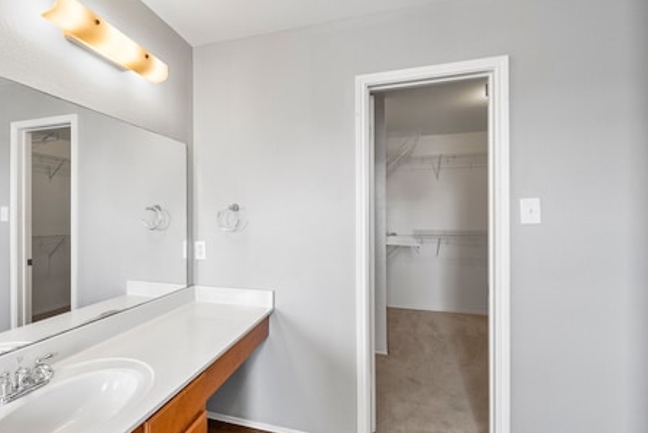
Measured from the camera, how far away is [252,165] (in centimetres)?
206

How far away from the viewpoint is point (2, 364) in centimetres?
97

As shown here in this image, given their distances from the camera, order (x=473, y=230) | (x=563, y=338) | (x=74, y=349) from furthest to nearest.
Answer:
(x=473, y=230)
(x=563, y=338)
(x=74, y=349)

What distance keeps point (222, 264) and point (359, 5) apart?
162 cm

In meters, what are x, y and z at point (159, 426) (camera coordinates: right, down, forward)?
(-0.50, 0.63, 0.97)

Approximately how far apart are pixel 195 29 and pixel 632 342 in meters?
2.67

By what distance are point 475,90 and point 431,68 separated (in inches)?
62.8

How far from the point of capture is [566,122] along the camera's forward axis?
5.96 ft

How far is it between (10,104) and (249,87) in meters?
1.26

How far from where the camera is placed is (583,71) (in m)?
1.81

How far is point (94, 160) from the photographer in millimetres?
1404

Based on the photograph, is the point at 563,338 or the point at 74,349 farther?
the point at 563,338

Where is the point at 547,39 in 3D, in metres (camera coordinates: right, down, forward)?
(1.01, -0.83, 1.83)

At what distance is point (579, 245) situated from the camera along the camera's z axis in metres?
1.81

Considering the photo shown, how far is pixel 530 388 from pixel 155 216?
207cm

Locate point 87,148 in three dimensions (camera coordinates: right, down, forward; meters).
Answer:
(-1.01, -0.29, 1.35)

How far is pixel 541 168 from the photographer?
1834mm

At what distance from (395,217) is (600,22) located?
10.7 ft

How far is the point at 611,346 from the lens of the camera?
179 centimetres

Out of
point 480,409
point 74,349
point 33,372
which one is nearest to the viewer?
point 33,372

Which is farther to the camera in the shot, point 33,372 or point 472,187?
point 472,187

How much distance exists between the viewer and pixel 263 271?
205 centimetres

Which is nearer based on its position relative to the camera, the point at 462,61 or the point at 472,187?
the point at 462,61
